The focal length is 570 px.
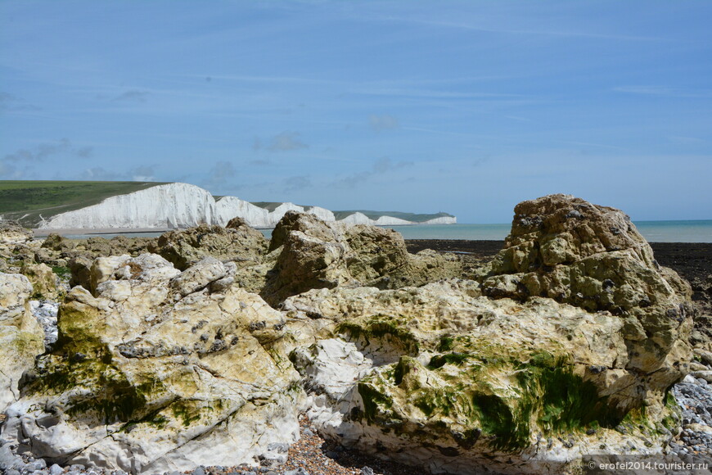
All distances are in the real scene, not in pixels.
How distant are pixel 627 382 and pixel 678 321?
1006mm

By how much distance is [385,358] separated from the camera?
301 inches

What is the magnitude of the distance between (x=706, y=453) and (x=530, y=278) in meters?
3.04

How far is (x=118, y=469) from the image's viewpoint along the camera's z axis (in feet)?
17.2

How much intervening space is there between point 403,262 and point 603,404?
22.8 feet

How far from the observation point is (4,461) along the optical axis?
17.2 ft

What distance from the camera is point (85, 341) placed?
6031 mm

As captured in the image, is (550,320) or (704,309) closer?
(550,320)

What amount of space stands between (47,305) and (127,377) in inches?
324

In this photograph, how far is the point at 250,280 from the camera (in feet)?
40.3

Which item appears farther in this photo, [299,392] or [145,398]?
[299,392]

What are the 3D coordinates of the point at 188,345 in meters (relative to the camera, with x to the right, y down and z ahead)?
(-1.85, 1.19, 6.27)

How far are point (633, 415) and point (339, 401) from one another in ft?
12.4

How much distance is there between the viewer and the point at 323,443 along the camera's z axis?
623 centimetres

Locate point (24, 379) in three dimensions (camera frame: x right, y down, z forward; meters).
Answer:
(-3.48, 1.49, 5.95)

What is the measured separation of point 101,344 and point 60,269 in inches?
754

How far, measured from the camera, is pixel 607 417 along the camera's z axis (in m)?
6.95

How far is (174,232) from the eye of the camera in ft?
57.3

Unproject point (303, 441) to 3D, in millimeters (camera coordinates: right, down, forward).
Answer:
(-576, 2228, 6195)

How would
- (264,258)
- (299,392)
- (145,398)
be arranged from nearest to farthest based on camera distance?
(145,398), (299,392), (264,258)

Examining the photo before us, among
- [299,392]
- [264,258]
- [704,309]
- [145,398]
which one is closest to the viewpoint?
[145,398]

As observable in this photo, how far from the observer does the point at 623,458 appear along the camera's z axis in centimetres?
641

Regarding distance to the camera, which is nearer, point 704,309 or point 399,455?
point 399,455
